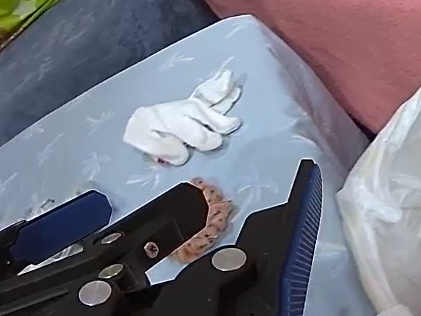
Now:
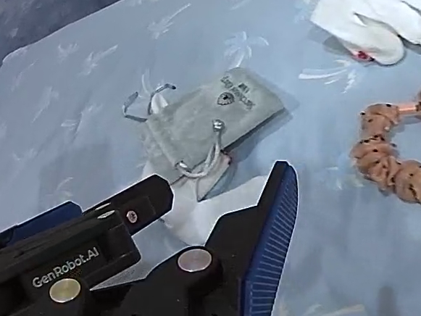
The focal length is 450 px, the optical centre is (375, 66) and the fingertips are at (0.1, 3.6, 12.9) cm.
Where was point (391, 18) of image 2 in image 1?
[178, 129]
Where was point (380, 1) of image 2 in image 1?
[170, 117]
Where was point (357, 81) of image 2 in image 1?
[160, 180]
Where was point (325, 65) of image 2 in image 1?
[143, 171]
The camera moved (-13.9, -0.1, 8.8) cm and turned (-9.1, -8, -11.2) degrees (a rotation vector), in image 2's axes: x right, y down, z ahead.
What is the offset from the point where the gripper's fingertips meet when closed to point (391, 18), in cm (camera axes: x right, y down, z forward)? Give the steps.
In image 1: (178, 129)
Lens distortion: too large to triangulate
Depth by eye ≈ 31.6 cm
Right of the camera = (x − centre x) × depth ÷ focal length = (391 − 375) × 31.6 ÷ 450 = 1.1 cm
Down from the camera = (y − centre y) × depth ÷ focal length = (18 − 66) × 31.6 ÷ 450 = -3.4 cm
Offset = (right, down, depth) − fingertips = (1.1, -3.4, 31.6) − (0.1, 3.6, 12.9) = (1.0, -7.0, 18.7) cm
Would the fingertips close on that exact spot? no
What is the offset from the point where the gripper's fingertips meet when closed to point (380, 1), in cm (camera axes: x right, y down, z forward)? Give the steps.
In image 1: (170, 117)
Lens distortion: too large to triangulate
Depth by eye ≈ 32.1 cm
Right of the camera = (x − centre x) × depth ÷ focal length = (380 − 375) × 32.1 ÷ 450 = 0.4 cm
Down from the camera = (y − centre y) × depth ÷ focal length = (1 − 66) × 32.1 ÷ 450 = -4.6 cm
Offset = (right, down, depth) − fingertips = (0.4, -4.6, 32.1) − (0.1, 3.6, 12.9) = (0.3, -8.2, 19.2) cm
Would the fingertips close on that exact spot? no
